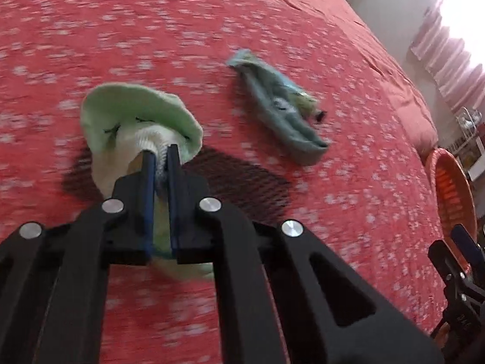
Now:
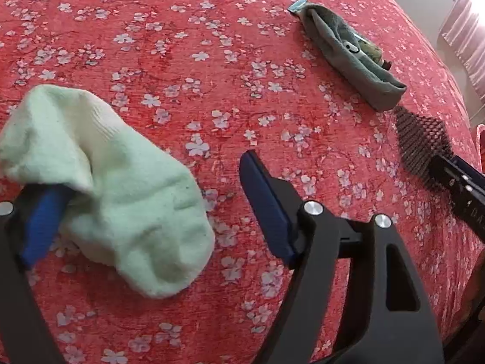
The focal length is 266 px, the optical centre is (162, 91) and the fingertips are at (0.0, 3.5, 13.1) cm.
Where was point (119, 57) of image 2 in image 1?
[63, 123]
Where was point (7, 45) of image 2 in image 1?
out of view
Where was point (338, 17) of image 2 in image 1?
[271, 73]
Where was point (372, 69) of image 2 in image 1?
[297, 127]
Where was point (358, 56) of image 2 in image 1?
[284, 113]
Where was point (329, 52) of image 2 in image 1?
[258, 109]
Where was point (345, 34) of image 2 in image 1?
[277, 90]
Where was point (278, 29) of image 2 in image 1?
[211, 87]
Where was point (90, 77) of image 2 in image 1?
[39, 141]
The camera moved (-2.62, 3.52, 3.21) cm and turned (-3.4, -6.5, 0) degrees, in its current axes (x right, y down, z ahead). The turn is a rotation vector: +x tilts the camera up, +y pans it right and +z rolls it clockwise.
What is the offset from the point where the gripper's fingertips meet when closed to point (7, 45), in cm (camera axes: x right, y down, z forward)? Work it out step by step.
Same point in image 1: out of view, so can't triangulate
Estimated depth: about 16.7 cm
Right of the camera: about -11.2 cm
Down from the camera: about -3.4 cm
From the fingertips = (right, down, depth) - fingertips = (-11.2, -3.4, 16.7) - (0.0, 3.5, 13.1) = (-11.2, -6.9, 3.6) cm
Would closing now pinch that exact spot? no
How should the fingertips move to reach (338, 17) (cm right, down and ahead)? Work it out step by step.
Same point in image 1: (271, 73)
Lens distortion: too large to triangulate
Estimated depth: about 18.9 cm
Right of the camera: about 15.4 cm
Down from the camera: about -6.4 cm
From the fingertips = (right, down, depth) - fingertips = (15.4, -6.4, 18.9) - (0.0, 3.5, 13.1) = (15.4, -9.9, 5.8) cm
Would closing now pinch that exact spot? no
